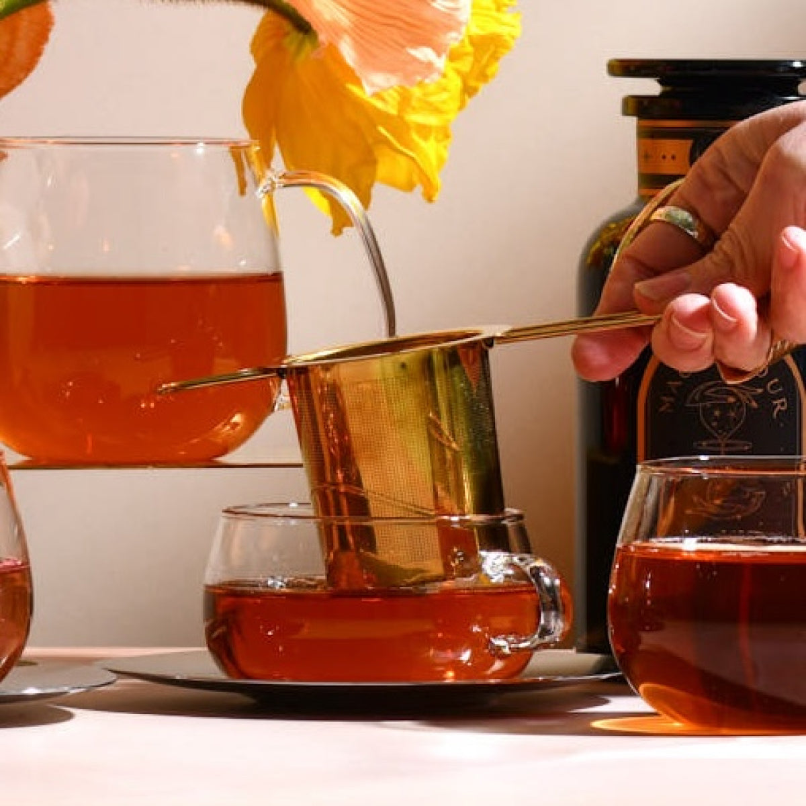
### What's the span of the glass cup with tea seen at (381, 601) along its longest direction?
Estimated 105 millimeters.

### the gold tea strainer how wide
The gold tea strainer: about 71 millimeters.

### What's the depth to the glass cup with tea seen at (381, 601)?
Approximately 873 millimeters.

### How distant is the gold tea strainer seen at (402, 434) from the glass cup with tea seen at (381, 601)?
About 51 millimeters apart.

